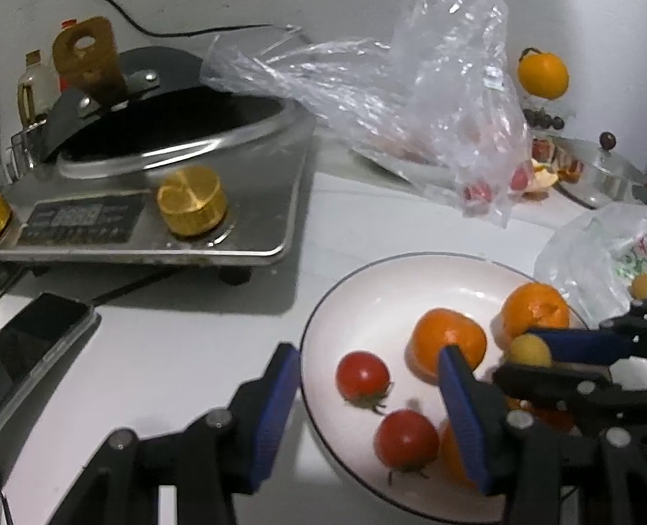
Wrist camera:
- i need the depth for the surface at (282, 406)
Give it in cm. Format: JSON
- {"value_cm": 9.7}
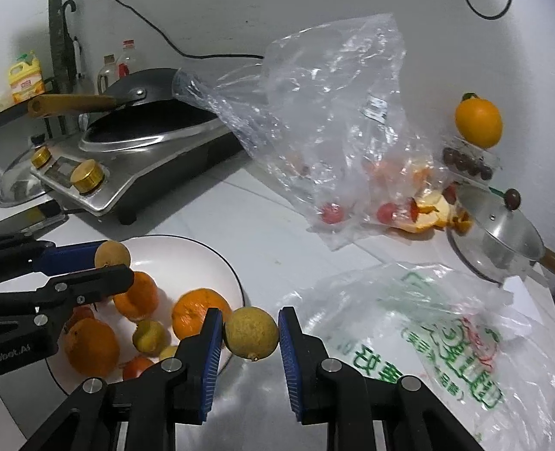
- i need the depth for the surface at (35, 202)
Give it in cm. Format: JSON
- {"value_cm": 35.7}
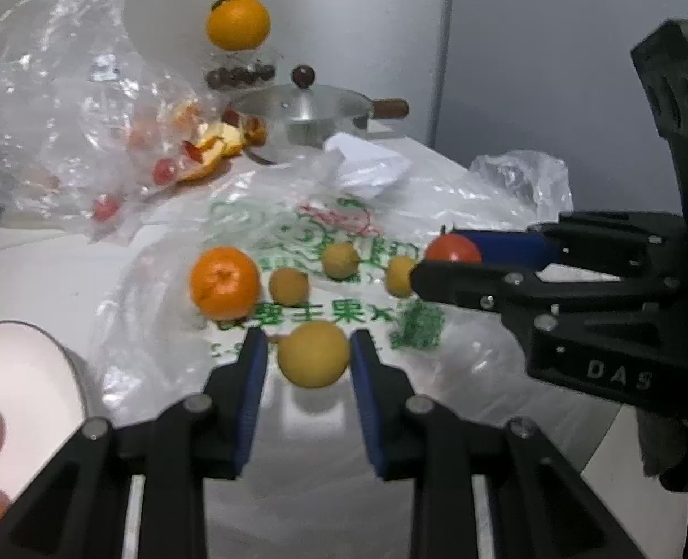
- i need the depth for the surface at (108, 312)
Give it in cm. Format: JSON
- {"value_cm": 16.9}
